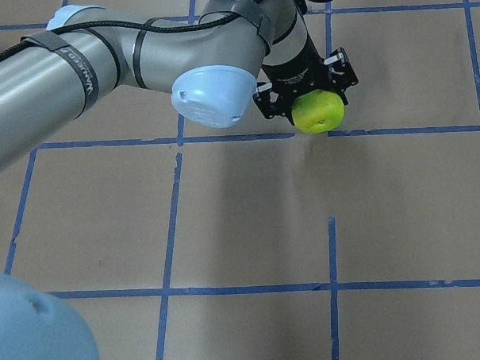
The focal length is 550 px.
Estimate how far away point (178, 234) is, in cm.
82.9
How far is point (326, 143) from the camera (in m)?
0.872
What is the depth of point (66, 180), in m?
0.873
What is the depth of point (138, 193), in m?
0.864
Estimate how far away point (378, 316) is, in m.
0.766
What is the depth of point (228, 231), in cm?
82.8
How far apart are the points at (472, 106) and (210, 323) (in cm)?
51.8
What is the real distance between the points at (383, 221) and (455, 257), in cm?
11.3
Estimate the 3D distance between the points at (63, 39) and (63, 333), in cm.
33.3
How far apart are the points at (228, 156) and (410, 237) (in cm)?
30.7
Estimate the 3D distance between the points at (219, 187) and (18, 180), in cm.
32.1
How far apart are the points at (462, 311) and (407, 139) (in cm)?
26.8
